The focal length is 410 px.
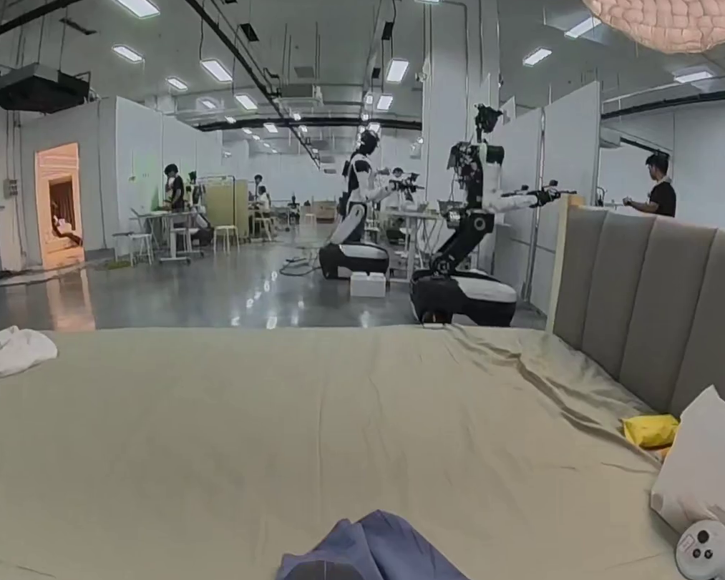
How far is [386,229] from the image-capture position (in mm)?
4635

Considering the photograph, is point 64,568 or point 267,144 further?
point 267,144

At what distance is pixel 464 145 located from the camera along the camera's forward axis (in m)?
2.577

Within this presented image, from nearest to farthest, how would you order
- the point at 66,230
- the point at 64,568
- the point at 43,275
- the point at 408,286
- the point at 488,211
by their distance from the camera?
the point at 64,568
the point at 488,211
the point at 408,286
the point at 43,275
the point at 66,230

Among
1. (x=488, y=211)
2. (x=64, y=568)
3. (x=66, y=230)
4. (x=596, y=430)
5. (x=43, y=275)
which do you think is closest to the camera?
(x=64, y=568)

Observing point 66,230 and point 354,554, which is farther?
point 66,230

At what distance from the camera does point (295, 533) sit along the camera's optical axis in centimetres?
33.7

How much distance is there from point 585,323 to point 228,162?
6825 millimetres

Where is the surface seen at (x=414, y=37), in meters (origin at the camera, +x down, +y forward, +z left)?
(-4.140, 5.898, -0.885)

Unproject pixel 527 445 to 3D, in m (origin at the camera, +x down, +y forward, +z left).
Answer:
(0.206, 0.511, -0.237)

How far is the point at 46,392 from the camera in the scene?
58.5 cm

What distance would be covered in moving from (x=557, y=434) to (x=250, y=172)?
22.269ft

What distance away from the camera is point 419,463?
1.526 ft

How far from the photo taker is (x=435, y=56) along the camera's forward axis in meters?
5.458

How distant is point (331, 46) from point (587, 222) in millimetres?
7159

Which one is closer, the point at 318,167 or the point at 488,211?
the point at 488,211

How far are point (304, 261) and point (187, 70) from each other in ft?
15.103

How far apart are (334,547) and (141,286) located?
436.2 centimetres

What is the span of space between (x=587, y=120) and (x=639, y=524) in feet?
8.906

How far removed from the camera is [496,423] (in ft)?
1.863

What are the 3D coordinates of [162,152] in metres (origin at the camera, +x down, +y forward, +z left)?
(-2.602, 6.498, 3.425)

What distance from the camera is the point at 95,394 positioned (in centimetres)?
59.2

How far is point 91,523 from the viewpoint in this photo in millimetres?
307
